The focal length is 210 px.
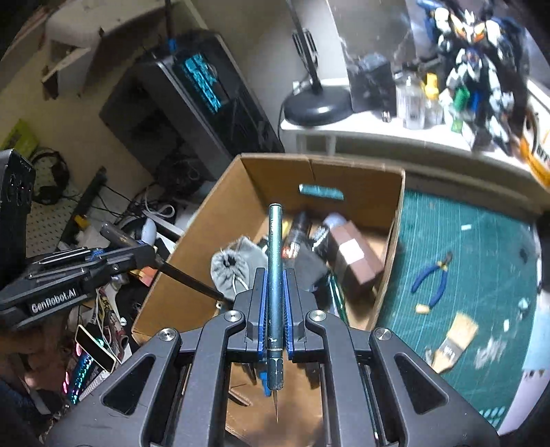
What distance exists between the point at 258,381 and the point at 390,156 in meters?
0.505

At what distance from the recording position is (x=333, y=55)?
34.5 centimetres

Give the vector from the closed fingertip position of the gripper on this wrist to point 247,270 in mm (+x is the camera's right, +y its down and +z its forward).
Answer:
(-40, 37, 184)

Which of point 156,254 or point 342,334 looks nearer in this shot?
point 342,334

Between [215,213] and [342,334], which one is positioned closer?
[342,334]

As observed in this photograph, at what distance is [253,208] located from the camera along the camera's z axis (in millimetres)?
424

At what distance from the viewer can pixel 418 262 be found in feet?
0.970

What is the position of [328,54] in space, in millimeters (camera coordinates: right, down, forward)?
(120, -365, 347)

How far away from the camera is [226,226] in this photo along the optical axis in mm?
365

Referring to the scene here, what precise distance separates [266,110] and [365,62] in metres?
0.345

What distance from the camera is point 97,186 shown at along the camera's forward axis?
62.6cm

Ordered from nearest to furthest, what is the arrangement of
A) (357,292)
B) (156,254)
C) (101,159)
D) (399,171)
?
(156,254)
(399,171)
(357,292)
(101,159)

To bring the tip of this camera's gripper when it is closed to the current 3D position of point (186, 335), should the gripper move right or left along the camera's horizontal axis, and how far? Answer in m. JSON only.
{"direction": "left", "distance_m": 0.035}

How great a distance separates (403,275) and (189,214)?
72.2 centimetres

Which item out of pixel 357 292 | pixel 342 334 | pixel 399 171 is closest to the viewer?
pixel 342 334

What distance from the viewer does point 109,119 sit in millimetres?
496

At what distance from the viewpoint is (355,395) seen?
4.1 cm

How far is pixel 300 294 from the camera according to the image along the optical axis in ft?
0.313

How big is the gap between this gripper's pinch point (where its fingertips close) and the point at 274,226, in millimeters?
36

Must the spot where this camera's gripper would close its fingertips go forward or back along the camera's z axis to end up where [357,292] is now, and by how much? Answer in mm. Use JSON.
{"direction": "forward", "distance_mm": 131}

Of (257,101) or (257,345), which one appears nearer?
(257,345)

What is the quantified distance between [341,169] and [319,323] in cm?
24.6

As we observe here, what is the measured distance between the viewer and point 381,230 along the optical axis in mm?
345

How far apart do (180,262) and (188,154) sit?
645mm

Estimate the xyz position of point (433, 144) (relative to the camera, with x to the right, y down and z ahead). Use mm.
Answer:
(255, -122, 249)

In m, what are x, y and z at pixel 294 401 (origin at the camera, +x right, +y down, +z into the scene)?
(0.033, 0.278, 0.238)

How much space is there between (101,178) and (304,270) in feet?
2.797
